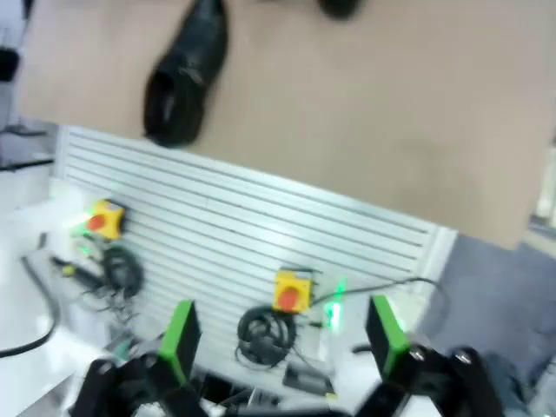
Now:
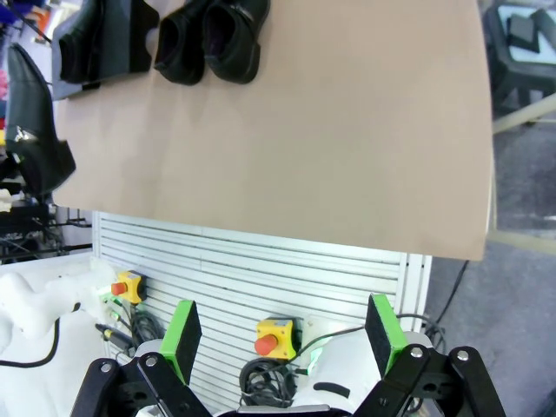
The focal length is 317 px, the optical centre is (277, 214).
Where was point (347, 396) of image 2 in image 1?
hidden
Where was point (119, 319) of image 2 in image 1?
[89, 256]
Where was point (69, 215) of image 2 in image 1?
[9, 121]
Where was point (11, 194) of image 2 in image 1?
out of view
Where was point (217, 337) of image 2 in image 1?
[214, 282]
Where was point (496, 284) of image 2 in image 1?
[453, 249]
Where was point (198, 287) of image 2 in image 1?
[196, 225]
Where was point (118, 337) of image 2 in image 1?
[83, 274]
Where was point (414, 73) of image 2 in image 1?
[504, 76]
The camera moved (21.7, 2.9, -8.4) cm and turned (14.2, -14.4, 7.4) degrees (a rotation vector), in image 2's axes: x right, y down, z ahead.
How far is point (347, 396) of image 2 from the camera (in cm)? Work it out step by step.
In image 1: hidden, so can't triangulate
Estimated depth: about 41.5 cm
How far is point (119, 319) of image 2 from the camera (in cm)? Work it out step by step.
In image 1: (89, 256)
Lens distortion: too large to triangulate
Estimated depth: about 88.9 cm
